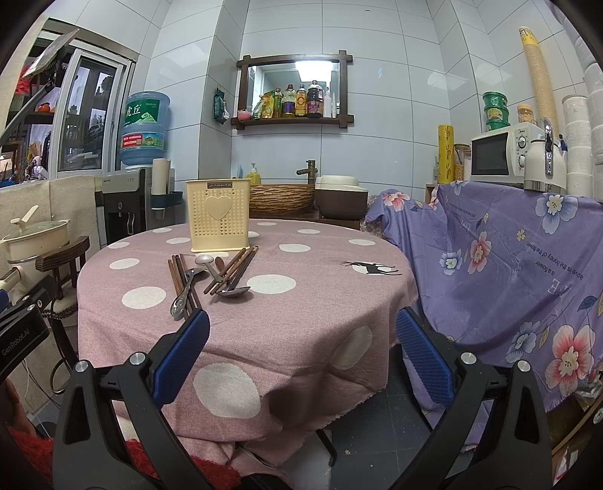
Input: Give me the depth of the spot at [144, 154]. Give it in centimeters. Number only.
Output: 87.5
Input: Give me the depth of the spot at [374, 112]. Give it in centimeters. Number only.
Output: 124.2
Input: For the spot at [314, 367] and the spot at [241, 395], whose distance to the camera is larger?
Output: spot at [314, 367]
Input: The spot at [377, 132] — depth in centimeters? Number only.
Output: 127.3
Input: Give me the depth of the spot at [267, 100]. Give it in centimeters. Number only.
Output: 122.0
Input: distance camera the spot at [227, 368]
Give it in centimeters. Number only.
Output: 18.2
